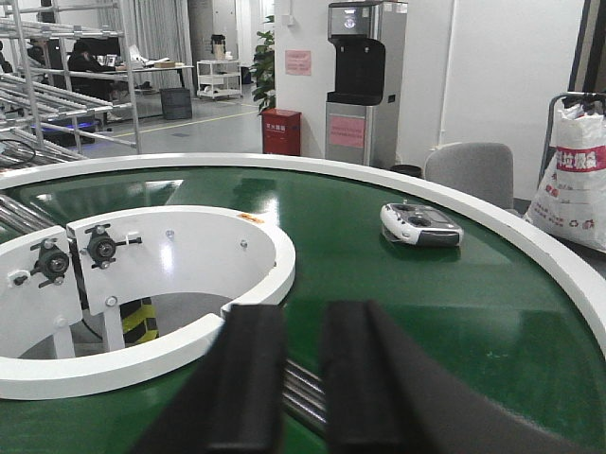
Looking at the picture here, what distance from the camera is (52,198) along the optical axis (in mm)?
1342

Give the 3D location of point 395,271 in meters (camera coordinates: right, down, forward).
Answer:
(0.184, 0.117, 0.926)

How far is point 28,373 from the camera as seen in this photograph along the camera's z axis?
60.4 cm

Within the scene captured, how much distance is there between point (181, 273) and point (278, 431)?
114.1 centimetres

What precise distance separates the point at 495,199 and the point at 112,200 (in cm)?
120.8

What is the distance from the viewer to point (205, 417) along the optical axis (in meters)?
0.08

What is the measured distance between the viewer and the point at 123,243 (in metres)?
1.12

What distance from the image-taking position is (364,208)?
1250 millimetres

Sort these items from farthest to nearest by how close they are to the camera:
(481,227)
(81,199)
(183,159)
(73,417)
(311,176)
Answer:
1. (183,159)
2. (311,176)
3. (81,199)
4. (481,227)
5. (73,417)

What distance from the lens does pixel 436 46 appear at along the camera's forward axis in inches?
125.60

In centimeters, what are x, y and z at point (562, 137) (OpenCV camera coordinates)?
(129.0, -37.3, 234.4)

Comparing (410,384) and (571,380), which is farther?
(571,380)

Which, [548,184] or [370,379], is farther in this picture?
[548,184]

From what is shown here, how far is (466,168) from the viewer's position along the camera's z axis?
1580 millimetres

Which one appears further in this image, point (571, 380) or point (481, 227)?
point (481, 227)

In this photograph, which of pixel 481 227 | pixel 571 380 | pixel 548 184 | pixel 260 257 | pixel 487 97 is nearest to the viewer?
pixel 571 380

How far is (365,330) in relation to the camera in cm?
10.6

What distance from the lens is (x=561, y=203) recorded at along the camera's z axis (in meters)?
2.31

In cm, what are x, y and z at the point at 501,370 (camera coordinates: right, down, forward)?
(27.7, 22.0, 66.0)

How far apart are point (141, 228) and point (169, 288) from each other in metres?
0.17

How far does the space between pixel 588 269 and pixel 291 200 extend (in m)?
0.73

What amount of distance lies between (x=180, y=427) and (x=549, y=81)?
10.727 ft

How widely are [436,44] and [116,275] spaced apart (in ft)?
9.10
